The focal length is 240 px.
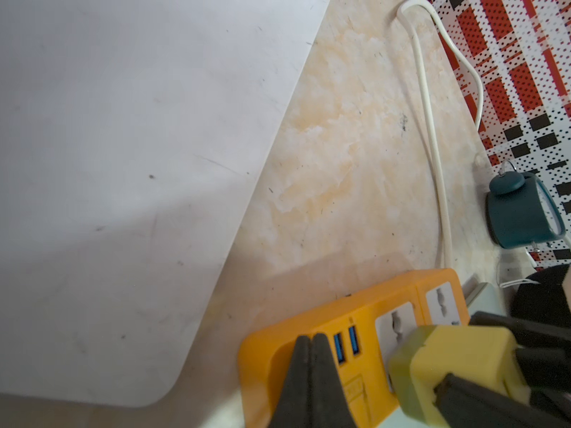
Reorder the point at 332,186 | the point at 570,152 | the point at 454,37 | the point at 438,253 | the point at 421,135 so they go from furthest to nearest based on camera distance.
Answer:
the point at 454,37, the point at 570,152, the point at 421,135, the point at 438,253, the point at 332,186

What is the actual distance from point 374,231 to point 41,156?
0.175 meters

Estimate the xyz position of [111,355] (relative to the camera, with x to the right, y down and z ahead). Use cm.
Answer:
(-5.5, 4.3, 8.4)

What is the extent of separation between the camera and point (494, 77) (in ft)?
1.174

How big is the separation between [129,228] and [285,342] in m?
0.071

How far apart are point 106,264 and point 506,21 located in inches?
21.34

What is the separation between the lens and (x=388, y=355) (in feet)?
0.386

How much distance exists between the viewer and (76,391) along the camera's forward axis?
0.258ft

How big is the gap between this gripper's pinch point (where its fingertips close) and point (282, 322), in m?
0.032

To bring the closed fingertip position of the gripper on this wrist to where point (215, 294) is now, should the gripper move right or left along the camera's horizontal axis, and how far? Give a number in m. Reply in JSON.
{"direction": "left", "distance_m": 0.041}

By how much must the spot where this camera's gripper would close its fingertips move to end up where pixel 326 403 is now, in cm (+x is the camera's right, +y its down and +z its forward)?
(0.1, -0.3, -3.3)

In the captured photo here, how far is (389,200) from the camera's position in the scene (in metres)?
0.195

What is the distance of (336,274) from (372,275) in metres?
0.034

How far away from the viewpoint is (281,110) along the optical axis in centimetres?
13.5

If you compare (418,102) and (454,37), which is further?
(454,37)

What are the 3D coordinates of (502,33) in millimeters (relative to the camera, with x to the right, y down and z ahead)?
(334, -260, 333)

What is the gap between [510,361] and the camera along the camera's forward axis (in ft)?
0.297

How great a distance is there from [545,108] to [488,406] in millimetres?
462

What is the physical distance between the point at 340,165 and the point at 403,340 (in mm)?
111

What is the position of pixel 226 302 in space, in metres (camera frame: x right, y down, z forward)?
(-0.027, 0.038, 0.115)

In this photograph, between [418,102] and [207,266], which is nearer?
[207,266]

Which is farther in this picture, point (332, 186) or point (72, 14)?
point (332, 186)

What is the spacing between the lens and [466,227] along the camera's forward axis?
0.848ft

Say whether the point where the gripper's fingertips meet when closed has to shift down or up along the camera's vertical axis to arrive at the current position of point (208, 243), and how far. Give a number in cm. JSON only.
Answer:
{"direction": "up", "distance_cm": 3.8}

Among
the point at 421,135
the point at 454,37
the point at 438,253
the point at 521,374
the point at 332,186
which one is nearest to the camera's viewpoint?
the point at 521,374

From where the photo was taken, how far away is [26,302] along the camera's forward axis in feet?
0.252

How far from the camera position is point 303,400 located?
0.211 feet
